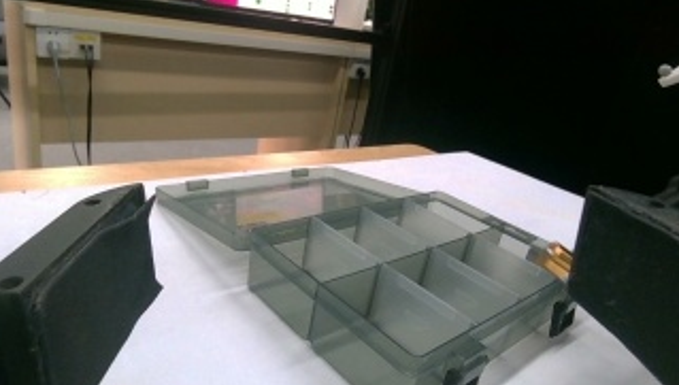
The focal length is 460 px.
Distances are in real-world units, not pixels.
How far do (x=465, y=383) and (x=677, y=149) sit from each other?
2.641ft

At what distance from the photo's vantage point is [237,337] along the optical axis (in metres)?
0.246

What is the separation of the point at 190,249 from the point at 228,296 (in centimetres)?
6.1

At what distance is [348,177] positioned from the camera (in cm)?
51.3

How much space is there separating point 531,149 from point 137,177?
83.6 centimetres

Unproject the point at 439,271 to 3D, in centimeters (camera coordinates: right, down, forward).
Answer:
(6.2, 5.0, 29.4)

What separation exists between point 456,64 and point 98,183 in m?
0.935

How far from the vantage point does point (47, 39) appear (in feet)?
3.736

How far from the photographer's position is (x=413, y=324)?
25.0cm

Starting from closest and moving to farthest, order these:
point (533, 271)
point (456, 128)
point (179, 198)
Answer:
point (533, 271) → point (179, 198) → point (456, 128)

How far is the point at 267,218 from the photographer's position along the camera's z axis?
384mm

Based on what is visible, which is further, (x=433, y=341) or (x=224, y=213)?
(x=224, y=213)

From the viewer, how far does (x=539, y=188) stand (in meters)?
0.606

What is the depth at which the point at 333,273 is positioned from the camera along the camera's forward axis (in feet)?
0.949

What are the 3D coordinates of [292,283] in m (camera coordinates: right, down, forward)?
(-0.027, 0.051, 0.256)

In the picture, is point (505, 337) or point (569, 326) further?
point (569, 326)

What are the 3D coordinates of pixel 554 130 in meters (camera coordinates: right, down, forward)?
(0.441, -0.127, 0.977)

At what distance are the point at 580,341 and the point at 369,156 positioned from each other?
1.318 feet

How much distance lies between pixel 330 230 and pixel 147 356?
0.129 meters

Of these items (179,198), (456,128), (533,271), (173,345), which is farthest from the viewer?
(456,128)

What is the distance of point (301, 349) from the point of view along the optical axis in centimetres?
24.6

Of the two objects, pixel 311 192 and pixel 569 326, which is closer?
pixel 569 326

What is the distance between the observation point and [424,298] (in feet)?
0.811
